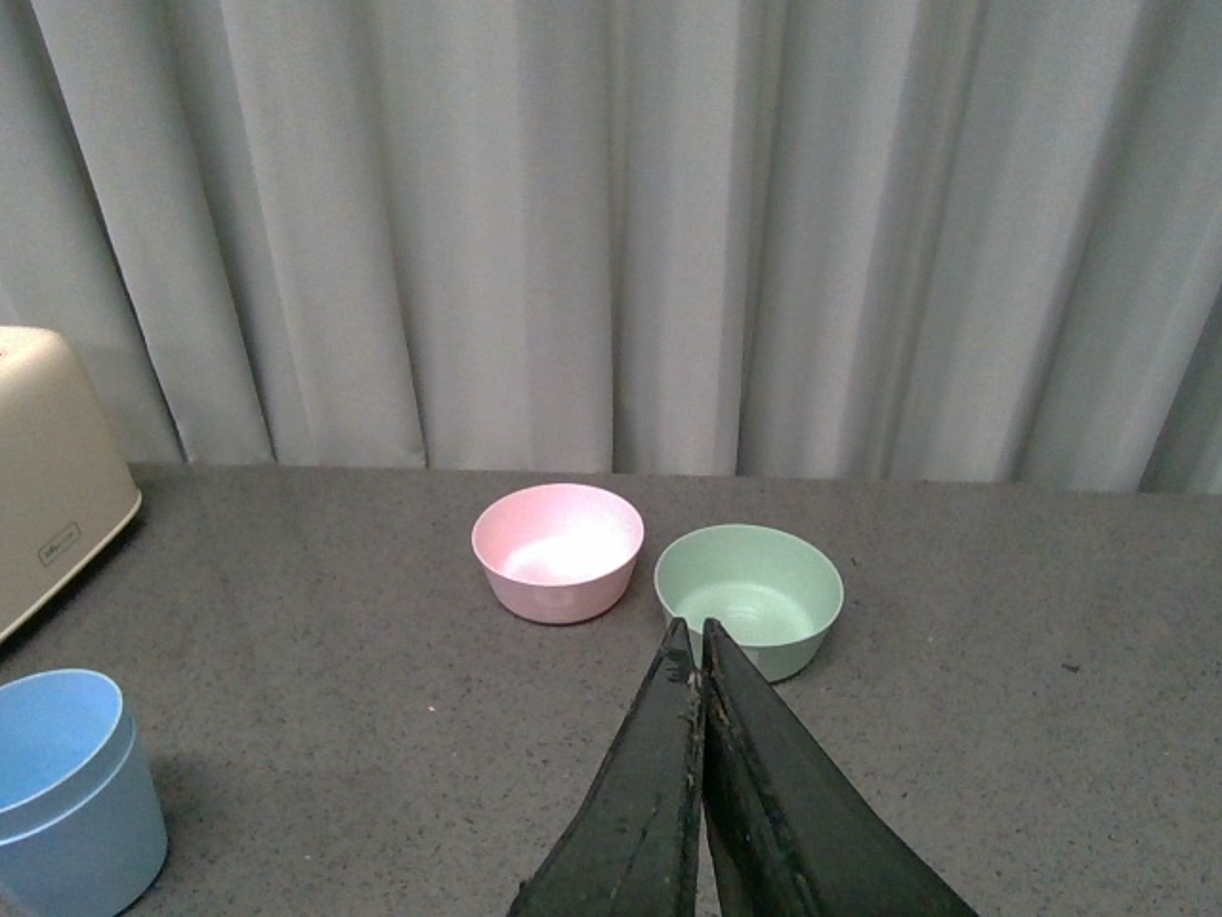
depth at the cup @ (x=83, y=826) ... 31.2 cm
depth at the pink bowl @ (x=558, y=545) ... 58.4 cm
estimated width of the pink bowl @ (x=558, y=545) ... 11.3 cm
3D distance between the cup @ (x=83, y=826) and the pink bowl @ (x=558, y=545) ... 33.7 cm
